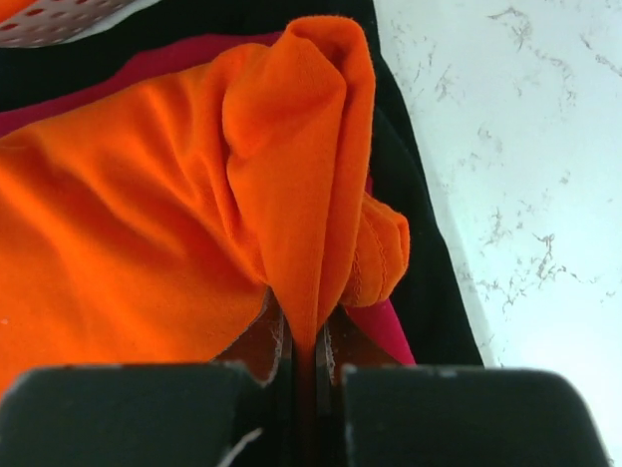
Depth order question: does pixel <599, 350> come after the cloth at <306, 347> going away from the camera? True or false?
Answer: true
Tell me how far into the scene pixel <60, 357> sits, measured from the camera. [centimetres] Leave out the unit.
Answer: 13.9
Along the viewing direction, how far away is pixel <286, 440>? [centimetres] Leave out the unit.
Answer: 5.8
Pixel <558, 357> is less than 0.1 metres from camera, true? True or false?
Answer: false
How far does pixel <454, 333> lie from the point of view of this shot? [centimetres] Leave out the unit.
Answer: 18.4
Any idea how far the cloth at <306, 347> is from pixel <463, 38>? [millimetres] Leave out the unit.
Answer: 164
